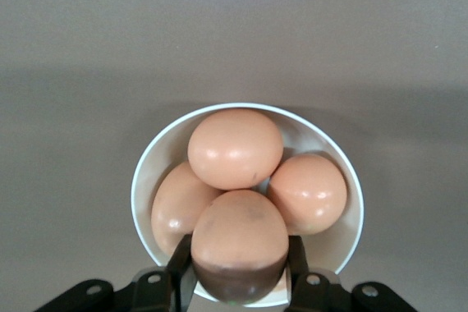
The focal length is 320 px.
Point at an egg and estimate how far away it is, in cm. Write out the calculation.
Position in the image: (236, 144)
Endpoints: (188, 149), (282, 149)
Apparent span = 282 − 188 = 94 px
True span ≈ 4.7 cm
Depth = focal length × true span ÷ apparent span = 320 × 4.7 ÷ 94 = 16.0 cm
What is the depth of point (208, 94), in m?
0.191
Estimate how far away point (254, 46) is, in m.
0.180
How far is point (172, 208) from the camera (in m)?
0.162
